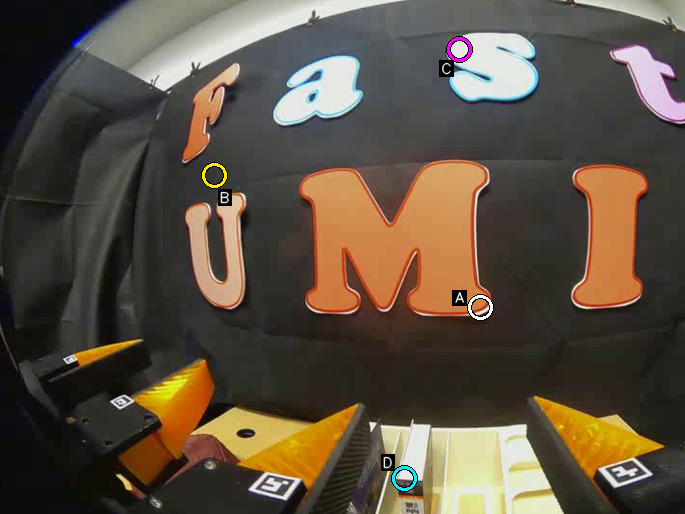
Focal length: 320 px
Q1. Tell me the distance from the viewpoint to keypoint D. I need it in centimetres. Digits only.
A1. 25.6

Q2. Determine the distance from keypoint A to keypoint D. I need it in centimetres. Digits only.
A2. 35.4

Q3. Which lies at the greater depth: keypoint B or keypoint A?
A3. keypoint B

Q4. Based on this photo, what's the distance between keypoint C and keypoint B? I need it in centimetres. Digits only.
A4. 67.4

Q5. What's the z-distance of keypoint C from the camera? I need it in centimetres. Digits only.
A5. 52.0

